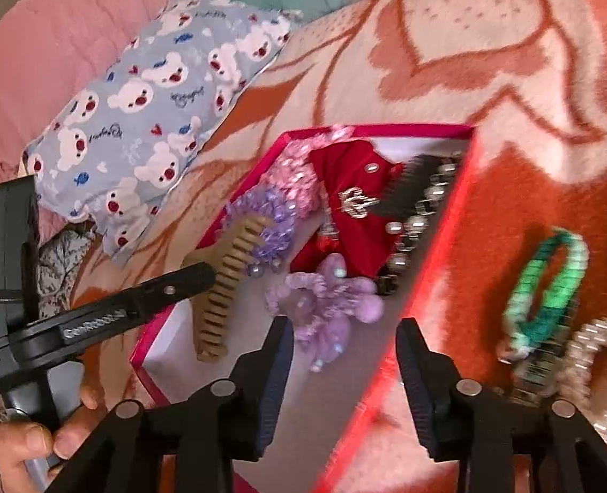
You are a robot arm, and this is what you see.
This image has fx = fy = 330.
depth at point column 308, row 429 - 174 millimeters
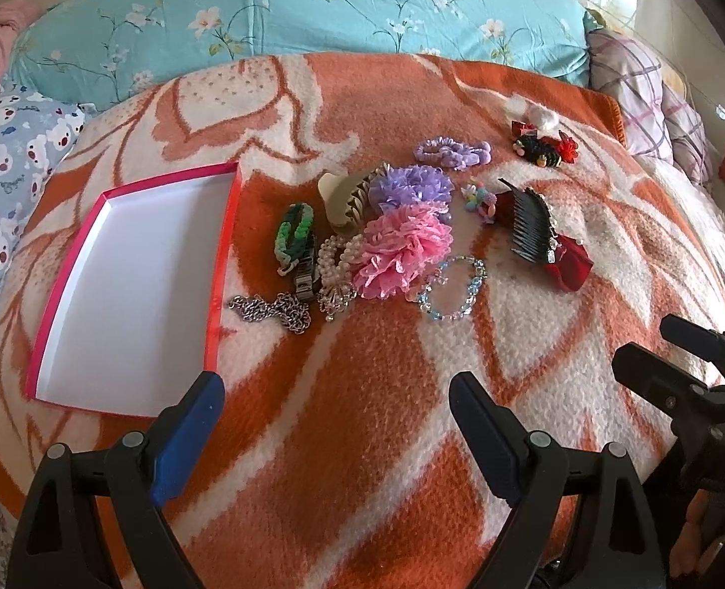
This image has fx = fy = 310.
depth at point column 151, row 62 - 361 millimeters
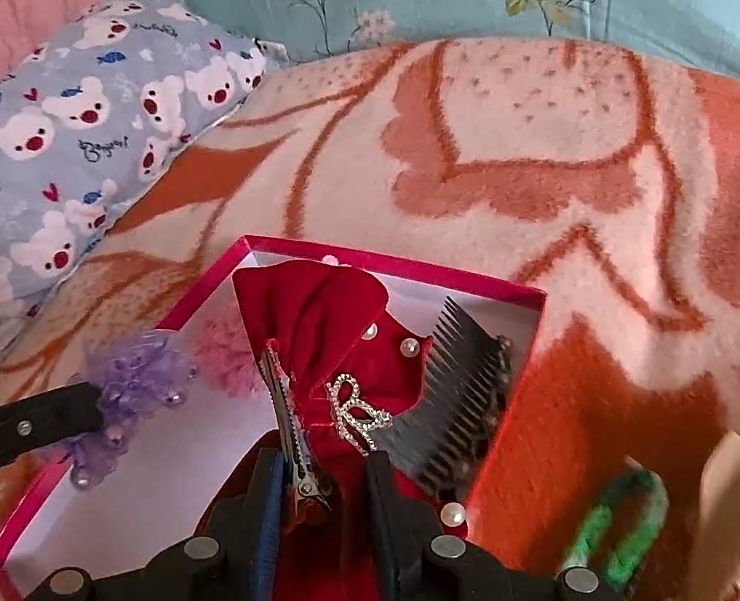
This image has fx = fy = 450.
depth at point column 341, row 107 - 442 millimeters
